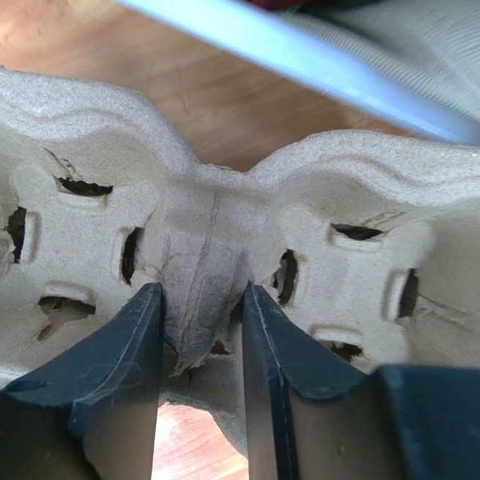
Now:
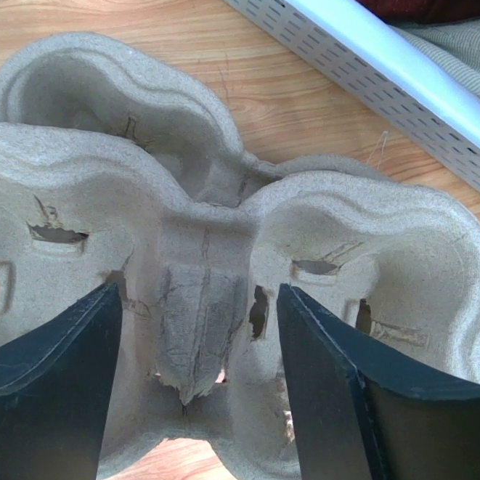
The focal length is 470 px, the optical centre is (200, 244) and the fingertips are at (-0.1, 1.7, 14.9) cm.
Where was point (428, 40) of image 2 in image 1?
[346, 26]
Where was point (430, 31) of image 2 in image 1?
[349, 16]
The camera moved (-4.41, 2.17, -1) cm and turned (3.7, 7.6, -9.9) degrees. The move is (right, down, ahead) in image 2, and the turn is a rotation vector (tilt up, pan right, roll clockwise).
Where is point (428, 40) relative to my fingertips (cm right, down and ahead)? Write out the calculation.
Match in image 1: (346, 26)
Lens distortion: small
Without the rotation = (346, 26) rotated by (-3.7, -7.6, 9.9) degrees = (308, 90)
Shift in x = 308 - 428 = -120 px
Pixels from centre = 308 - 200 = 108 px
Depth = (focal length * move right - pixels from centre * move ahead) / shift = (470 * (-4.41) - 108 * (-1)) / (-120) = (-2072.7 - (-108)) / (-120) = -1964.7 / (-120) = 16.4 cm
Right of the camera ~ 8.0 cm
Down from the camera ~ -7.2 cm
From the fingertips = (right, down, depth) - fingertips = (8.0, -7.2, 16.4) - (-0.1, 1.7, 14.9) = (8.1, -8.9, 1.5) cm
Between the fingers? no
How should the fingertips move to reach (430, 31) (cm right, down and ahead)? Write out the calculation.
Match in image 1: (349, 16)
Lens distortion: small
Without the rotation = (349, 16) rotated by (-3.7, -7.6, 9.9) degrees = (312, 81)
Shift in x = 312 - 430 = -118 px
Pixels from centre = 312 - 200 = 112 px
Depth = (focal length * move right - pixels from centre * move ahead) / shift = (470 * (-4.41) - 112 * (-1)) / (-118) = (-2072.7 - (-112)) / (-118) = -1960.7 / (-118) = 16.6 cm
Right of the camera = (x - centre x) * depth / focal length = (430 - 200) * 16.6 / 470 = 8.1 cm
Down from the camera = (y - centre y) * depth / focal length = (31 - 244) * 16.6 / 470 = -7.5 cm
From the fingertips = (right, down, depth) - fingertips = (8.1, -7.5, 16.6) - (-0.1, 1.7, 14.9) = (8.2, -9.2, 1.7) cm
Between the fingers? no
